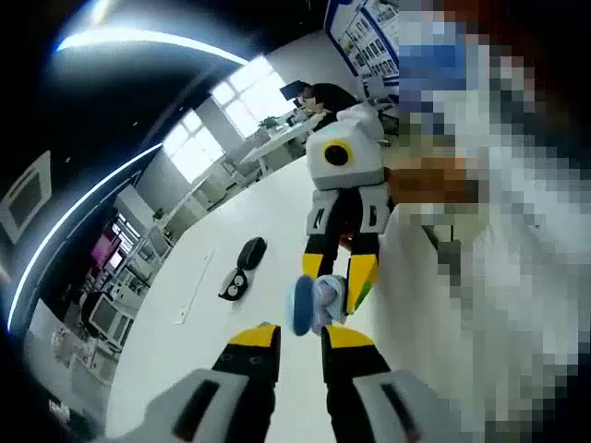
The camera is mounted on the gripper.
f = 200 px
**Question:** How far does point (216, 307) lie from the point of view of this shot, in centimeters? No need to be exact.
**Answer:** 39

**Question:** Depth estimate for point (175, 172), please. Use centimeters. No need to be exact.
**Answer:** 486

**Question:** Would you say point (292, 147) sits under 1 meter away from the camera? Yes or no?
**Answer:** No.

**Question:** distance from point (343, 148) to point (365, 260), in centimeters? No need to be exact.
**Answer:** 10

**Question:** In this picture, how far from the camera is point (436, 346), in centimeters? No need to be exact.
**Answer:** 14

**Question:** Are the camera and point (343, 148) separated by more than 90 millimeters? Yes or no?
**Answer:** Yes.

